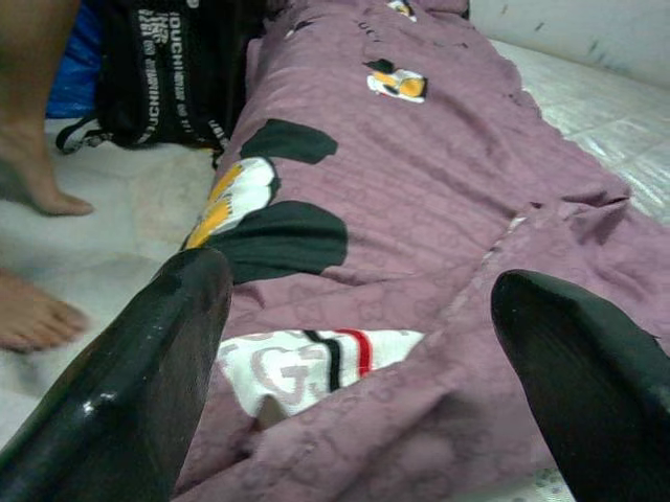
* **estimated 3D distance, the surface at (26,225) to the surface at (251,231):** 77.1 centimeters.
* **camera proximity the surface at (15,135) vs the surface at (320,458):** The surface at (320,458).
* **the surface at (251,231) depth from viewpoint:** 27.9 centimeters.
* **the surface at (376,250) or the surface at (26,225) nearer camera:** The surface at (376,250).
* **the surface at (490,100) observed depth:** 62.9 centimeters.
